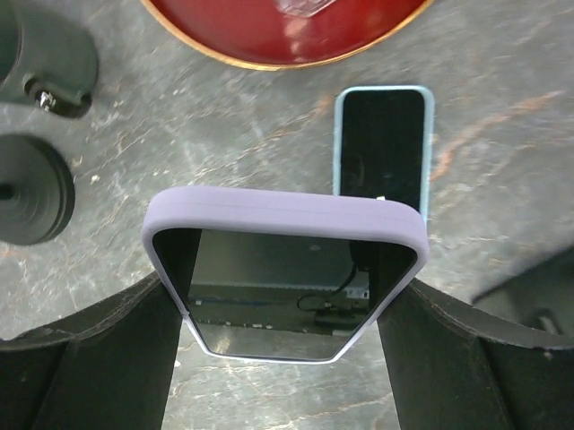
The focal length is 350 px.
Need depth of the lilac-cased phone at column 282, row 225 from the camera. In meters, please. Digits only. 0.081
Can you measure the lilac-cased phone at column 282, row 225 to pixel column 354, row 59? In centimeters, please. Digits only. 25.7
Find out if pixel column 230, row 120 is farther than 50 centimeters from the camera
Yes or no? No
